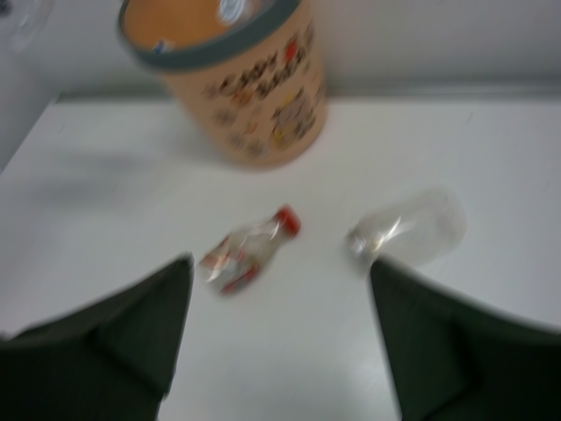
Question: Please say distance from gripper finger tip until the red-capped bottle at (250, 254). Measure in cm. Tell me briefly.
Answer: roughly 32.5 cm

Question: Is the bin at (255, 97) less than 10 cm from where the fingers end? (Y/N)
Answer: N

